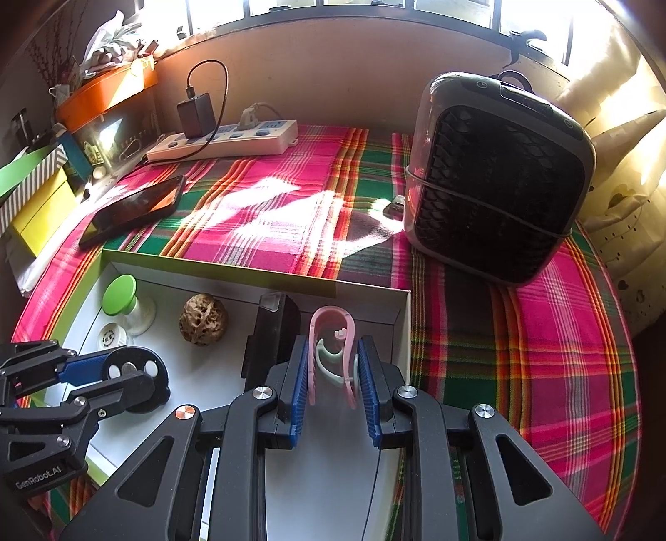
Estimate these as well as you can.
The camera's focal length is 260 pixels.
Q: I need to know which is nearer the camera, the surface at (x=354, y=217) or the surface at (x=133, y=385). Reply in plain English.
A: When the surface at (x=354, y=217) and the surface at (x=133, y=385) are compared by distance to the camera, the closer is the surface at (x=133, y=385).
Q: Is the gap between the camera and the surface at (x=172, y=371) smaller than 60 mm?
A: no
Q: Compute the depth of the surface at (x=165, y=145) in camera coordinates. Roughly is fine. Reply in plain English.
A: In this image, the depth of the surface at (x=165, y=145) is roughly 315 mm.
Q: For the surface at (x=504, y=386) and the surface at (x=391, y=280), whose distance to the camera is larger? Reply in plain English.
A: Of the surface at (x=504, y=386) and the surface at (x=391, y=280), the camera is farther from the surface at (x=391, y=280).
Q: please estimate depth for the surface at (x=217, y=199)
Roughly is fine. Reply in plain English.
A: The z-distance from the camera to the surface at (x=217, y=199) is 233 mm.
